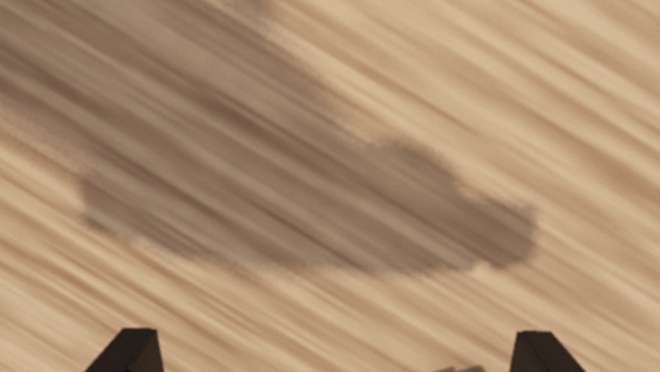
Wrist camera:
Range to pixel <337, 358>?
=> 16.8 cm.
whether pixel <77, 229> is farther from the viewer than pixel <599, 122>
=> Yes.
Which one is closer to the lens, pixel <609, 18> or pixel <124, 206>, in this image?
=> Pixel <609, 18>.
Distance from pixel <77, 229> to pixel <468, 340>?
=> 17.1 cm.
distance from camera to pixel <468, 340>?
=> 16.0 cm.
What's the camera depth reading for pixel <257, 76>?
=> 15.4 cm.
